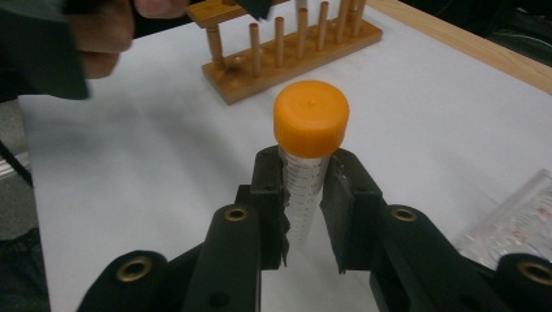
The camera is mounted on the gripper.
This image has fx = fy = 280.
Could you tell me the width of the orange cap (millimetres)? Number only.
16

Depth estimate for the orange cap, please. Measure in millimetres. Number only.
63

